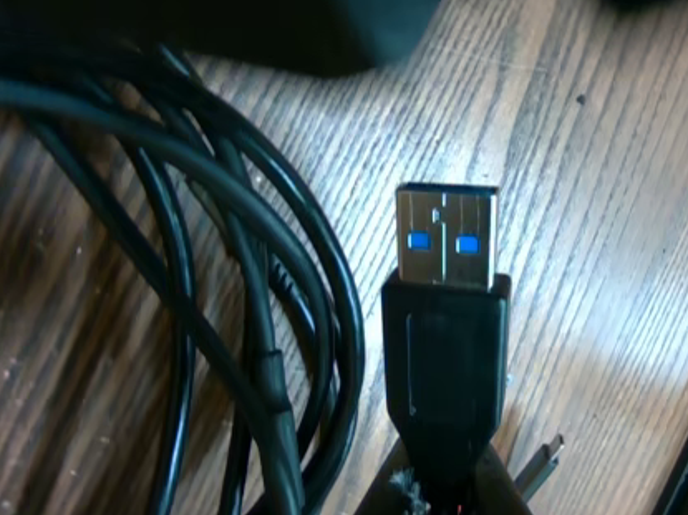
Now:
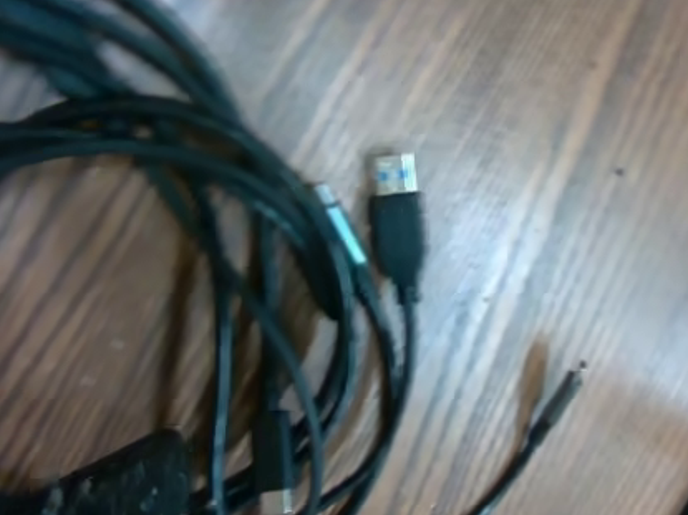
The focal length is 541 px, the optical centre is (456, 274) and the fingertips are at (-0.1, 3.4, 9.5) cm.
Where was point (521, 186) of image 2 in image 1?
[461, 118]
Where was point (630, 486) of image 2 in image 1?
[610, 467]
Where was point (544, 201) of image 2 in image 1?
[492, 137]
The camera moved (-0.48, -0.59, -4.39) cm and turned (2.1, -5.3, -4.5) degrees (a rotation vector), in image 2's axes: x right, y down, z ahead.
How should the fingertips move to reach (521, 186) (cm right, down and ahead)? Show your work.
Match in image 1: (461, 118)
Lens distortion: small
Without the rotation = (461, 118) rotated by (-2.1, 5.3, 4.5) degrees = (522, 141)
Shift in y = 141 - 186 = -45 px
Pixels from centre = 141 - 274 = -133 px
Depth = (focal length * move down - pixels from centre * move ahead) / shift = (541 * (-0.59) - (-133) * (-4.39)) / (-45) = (-319.19 - 583.87) / (-45) = -903.06 / (-45) = 20.1 cm
Right of the camera = (x - centre x) * depth / focal length = (521 - 456) * 20.1 / 541 = 2.4 cm
Down from the camera = (y - centre y) * depth / focal length = (186 - 274) * 20.1 / 541 = -3.3 cm
Offset = (right, down, depth) - fingertips = (2.4, -3.3, 20.1) - (-0.1, 3.4, 9.5) = (2.5, -6.7, 10.6) cm
Would the fingertips close on that exact spot? no
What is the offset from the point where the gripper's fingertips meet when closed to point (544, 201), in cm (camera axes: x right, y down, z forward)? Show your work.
Match in image 1: (492, 137)
Lens distortion: small
Without the rotation = (492, 137) rotated by (-2.1, 5.3, 4.5) degrees = (552, 162)
Shift in y = 162 - 201 = -39 px
Pixels from centre = 162 - 274 = -112 px
Depth = (focal length * move down - pixels from centre * move ahead) / shift = (541 * (-0.59) - (-112) * (-4.39)) / (-39) = (-319.19 - 491.68) / (-39) = -810.87 / (-39) = 20.8 cm
Right of the camera = (x - centre x) * depth / focal length = (544 - 456) * 20.8 / 541 = 3.4 cm
Down from the camera = (y - centre y) * depth / focal length = (201 - 274) * 20.8 / 541 = -2.8 cm
Offset = (right, down, depth) - fingertips = (3.4, -2.8, 20.8) - (-0.1, 3.4, 9.5) = (3.5, -6.2, 11.3) cm
Would the fingertips close on that exact spot? no
